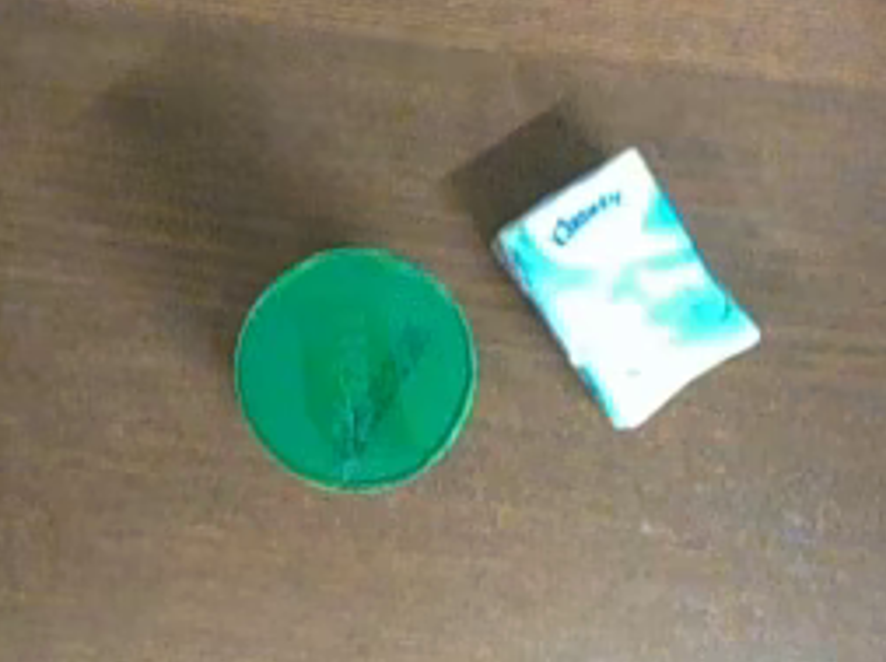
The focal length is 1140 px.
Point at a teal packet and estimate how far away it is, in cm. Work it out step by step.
Position in the image: (600, 253)
Endpoints: (561, 194), (690, 381)
Apparent size = √((690 - 561)² + (381 - 194)²) = 227 px
Actual size ≈ 7.2 cm
Depth = focal length · actual size / apparent size = 1140 · 7.2 / 227 = 36.2 cm
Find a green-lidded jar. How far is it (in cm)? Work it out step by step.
Position in the image: (358, 359)
Endpoints: (355, 250), (355, 492)
Apparent size = 492 - 250 = 242 px
Actual size ≈ 6.6 cm
Depth = focal length · actual size / apparent size = 1140 · 6.6 / 242 = 31.1 cm
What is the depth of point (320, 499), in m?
0.393
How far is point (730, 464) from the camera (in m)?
0.388
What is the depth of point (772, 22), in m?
0.392
